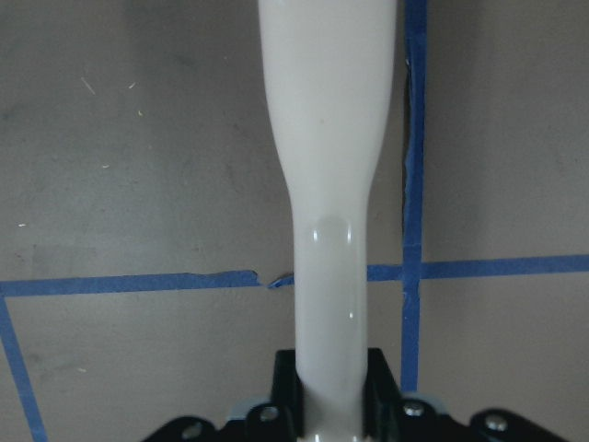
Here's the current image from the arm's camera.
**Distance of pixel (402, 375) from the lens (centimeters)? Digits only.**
25.1

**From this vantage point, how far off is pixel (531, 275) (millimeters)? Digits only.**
228

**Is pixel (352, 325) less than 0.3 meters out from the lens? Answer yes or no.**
Yes

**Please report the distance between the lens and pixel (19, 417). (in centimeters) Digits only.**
27.3

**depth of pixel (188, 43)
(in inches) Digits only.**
7.8

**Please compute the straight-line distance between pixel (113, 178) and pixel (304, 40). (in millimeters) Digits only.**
149

